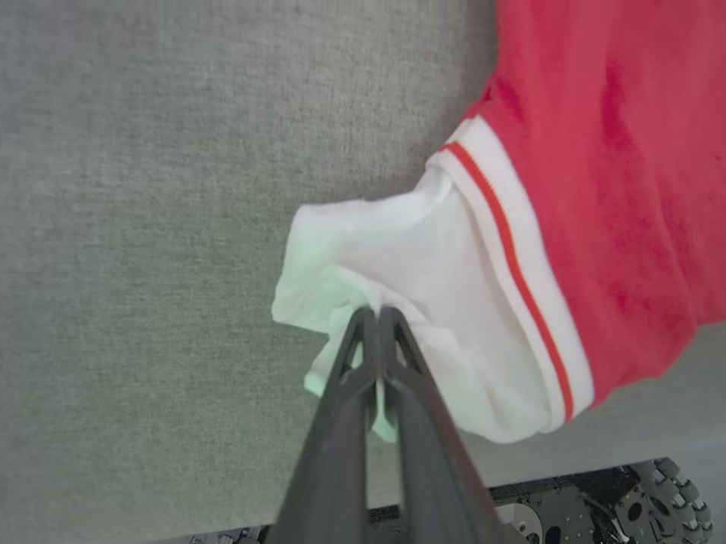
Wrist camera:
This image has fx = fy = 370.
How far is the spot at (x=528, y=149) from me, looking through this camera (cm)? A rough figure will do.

about 11 cm

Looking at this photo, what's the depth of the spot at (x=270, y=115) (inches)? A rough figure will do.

about 4 in

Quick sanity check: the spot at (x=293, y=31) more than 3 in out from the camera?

yes

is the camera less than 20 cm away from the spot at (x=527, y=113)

yes

